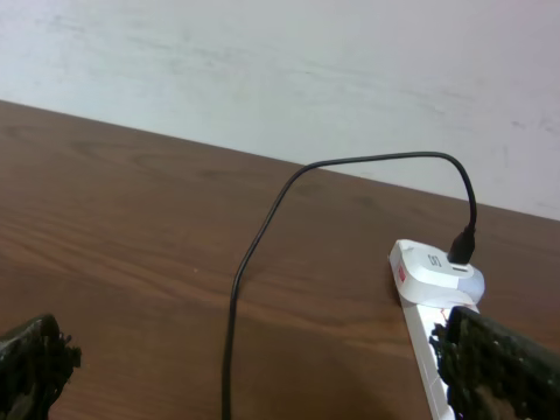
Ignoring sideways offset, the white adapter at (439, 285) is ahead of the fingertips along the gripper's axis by 0.194m.
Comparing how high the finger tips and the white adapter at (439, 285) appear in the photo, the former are lower.
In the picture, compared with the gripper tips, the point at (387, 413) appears lower.
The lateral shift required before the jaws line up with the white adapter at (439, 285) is 0.164m to the right.
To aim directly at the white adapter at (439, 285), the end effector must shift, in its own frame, down.
